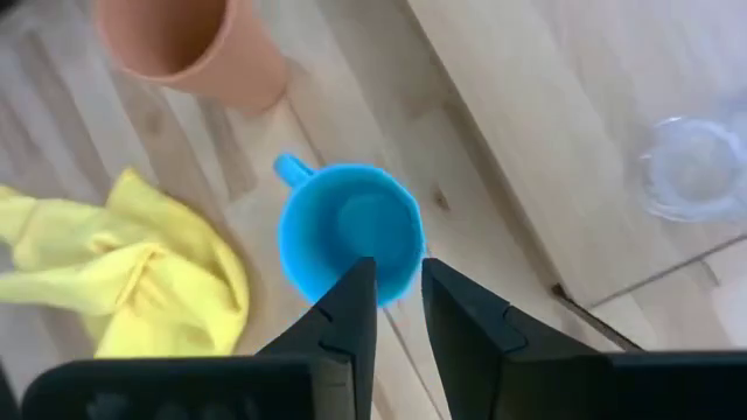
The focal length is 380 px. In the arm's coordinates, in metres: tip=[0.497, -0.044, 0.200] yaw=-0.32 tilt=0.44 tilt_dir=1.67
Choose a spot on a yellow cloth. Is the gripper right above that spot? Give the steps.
Yellow cloth: pixel (128, 263)
Going straight down, the gripper lands at: (433, 243)
Offset right in the picture ≈ -0.237 m
Offset up in the picture ≈ -0.015 m
Picture right, in the arm's axes = (cos(yaw), sin(yaw)) = (cos(-0.32), sin(-0.32)) = (0.949, -0.315)
Picture up, in the arm's axes = (-sin(yaw), cos(yaw)) = (0.315, 0.949)
Move = offset right × picture right + offset up × picture up = -0.237 × (0.949, -0.315) + (-0.015) × (0.315, 0.949) = (-0.230, 0.060) m
Goal = tip + move = (0.497, -0.044) + (-0.230, 0.060) = (0.267, 0.016) m
Distance to move = √((-0.230)² + 0.060²) = 0.238 m
Lined up (within 0.02 m)? 0.238 ≥ 0.02, so no
